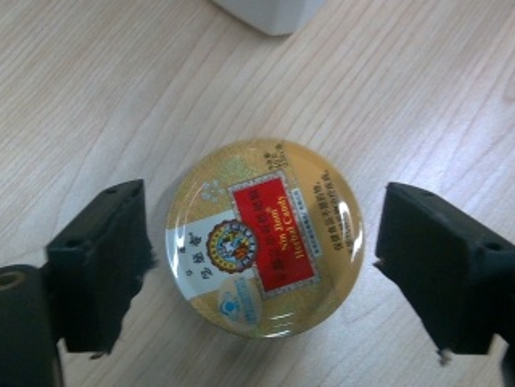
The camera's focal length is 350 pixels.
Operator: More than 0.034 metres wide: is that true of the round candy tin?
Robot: Yes
